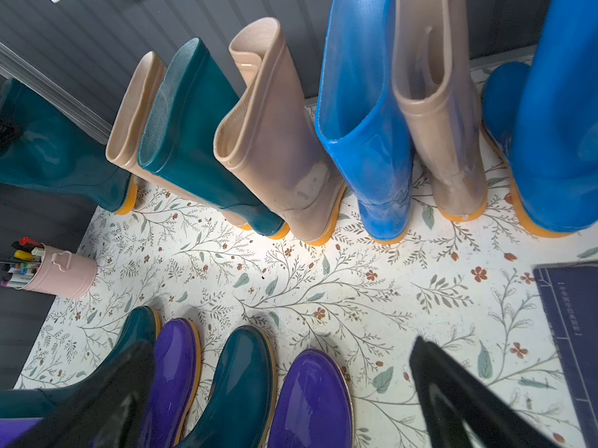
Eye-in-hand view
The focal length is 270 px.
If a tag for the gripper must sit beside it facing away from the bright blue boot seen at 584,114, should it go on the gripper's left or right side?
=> left
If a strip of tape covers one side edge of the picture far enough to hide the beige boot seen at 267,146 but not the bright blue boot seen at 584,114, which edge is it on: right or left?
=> left
